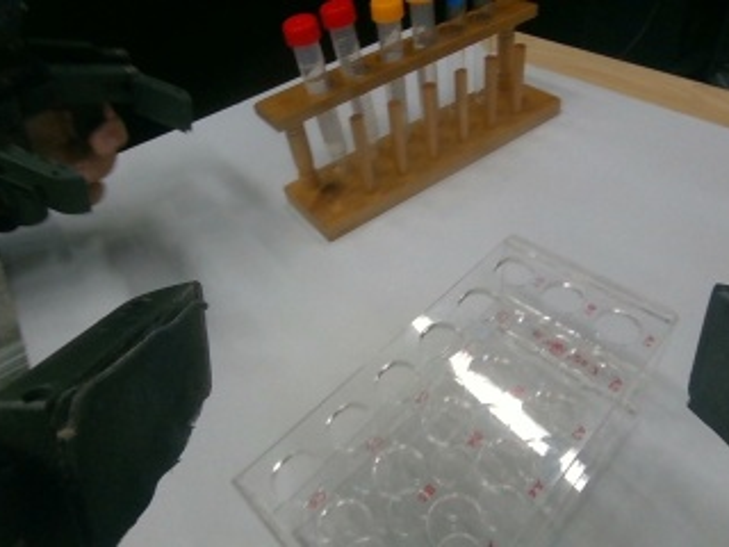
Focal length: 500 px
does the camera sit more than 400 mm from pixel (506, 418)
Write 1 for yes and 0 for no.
0
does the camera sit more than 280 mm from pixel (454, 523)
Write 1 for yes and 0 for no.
0
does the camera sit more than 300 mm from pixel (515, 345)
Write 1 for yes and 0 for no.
0
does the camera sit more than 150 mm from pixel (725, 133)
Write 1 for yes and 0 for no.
1
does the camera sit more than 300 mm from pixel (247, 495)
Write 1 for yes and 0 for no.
0
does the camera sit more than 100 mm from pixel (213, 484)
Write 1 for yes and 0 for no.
1
